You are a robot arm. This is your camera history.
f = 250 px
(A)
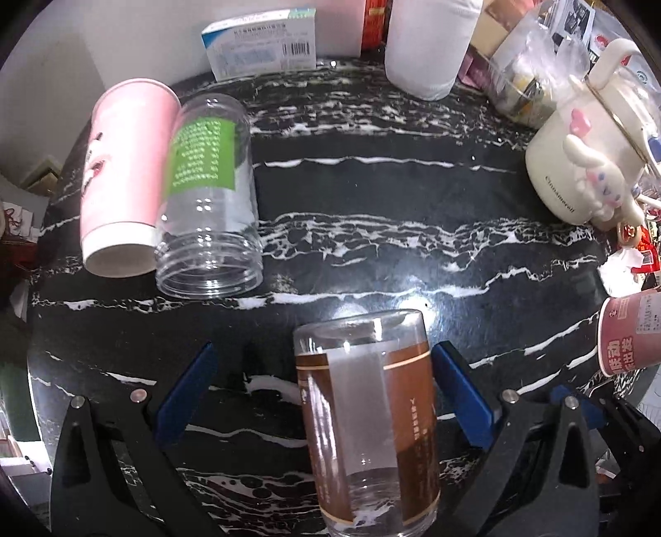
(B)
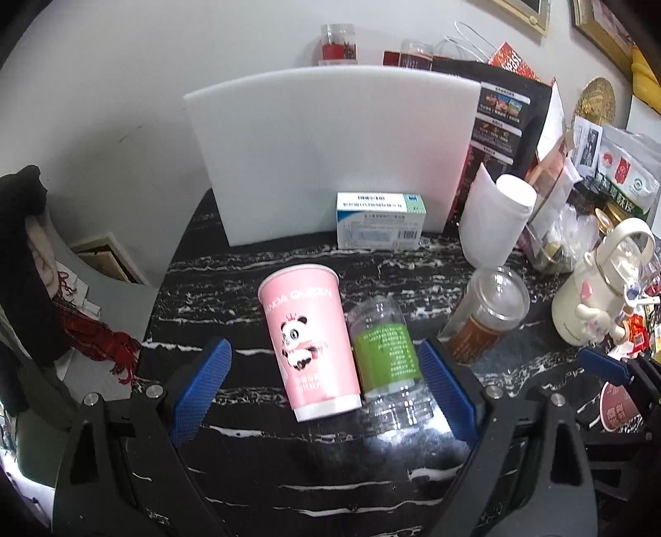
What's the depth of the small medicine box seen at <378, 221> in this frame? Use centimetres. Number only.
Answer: 33.2
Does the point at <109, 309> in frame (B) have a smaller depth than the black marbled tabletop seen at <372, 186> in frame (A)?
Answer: no
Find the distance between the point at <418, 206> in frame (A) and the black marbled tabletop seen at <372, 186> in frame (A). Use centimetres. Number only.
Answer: 3.6
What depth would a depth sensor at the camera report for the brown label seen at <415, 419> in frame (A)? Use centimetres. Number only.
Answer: 7.7
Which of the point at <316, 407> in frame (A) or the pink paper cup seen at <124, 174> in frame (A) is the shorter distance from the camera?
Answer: point at <316, 407> in frame (A)
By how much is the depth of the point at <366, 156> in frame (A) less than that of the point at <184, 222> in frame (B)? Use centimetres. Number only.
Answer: 45.9
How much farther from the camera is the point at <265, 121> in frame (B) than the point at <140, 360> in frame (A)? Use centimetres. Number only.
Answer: 12.6
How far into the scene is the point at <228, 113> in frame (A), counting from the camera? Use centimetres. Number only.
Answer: 13.3
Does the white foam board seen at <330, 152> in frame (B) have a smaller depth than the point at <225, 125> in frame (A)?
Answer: no
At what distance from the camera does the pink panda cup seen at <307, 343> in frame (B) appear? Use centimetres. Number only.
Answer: 20.6
